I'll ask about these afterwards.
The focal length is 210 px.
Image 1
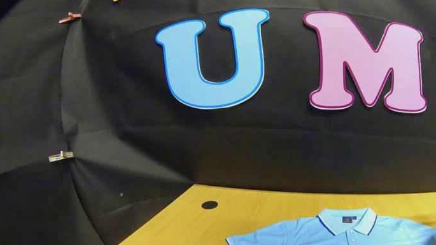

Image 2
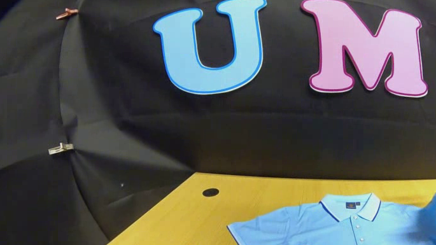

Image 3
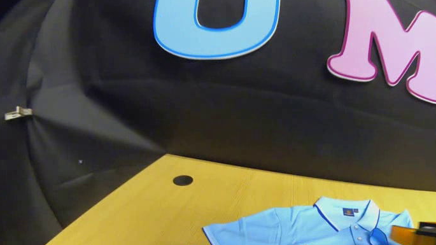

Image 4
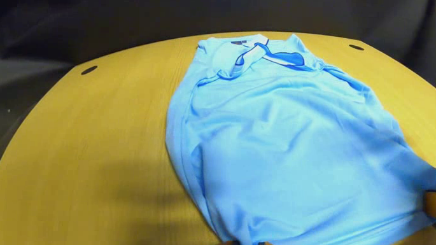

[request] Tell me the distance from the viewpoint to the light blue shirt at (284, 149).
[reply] 19.5 centimeters.
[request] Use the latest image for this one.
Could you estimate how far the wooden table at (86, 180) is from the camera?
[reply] 19.0 centimeters.
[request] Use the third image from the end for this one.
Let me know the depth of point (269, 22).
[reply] 46.6 centimeters.
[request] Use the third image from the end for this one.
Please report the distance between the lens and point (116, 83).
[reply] 69.1 centimeters.
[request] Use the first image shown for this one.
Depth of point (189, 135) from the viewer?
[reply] 64.3 centimeters.
